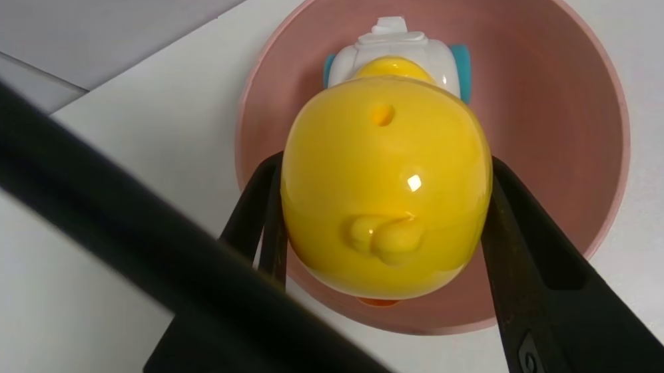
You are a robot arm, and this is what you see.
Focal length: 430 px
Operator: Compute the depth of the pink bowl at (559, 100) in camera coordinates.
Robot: 176 mm.
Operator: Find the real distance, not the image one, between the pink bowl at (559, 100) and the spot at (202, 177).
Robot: 196 mm.
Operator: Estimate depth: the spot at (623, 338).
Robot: 71 mm.
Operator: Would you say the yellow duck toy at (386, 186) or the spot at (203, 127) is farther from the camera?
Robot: The spot at (203, 127).
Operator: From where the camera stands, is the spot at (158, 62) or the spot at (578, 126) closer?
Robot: The spot at (578, 126).
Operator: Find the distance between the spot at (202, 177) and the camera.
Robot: 262 mm.
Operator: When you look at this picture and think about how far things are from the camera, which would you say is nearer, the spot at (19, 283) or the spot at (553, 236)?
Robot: The spot at (553, 236).
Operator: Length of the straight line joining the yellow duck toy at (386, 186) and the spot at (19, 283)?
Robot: 286 mm.
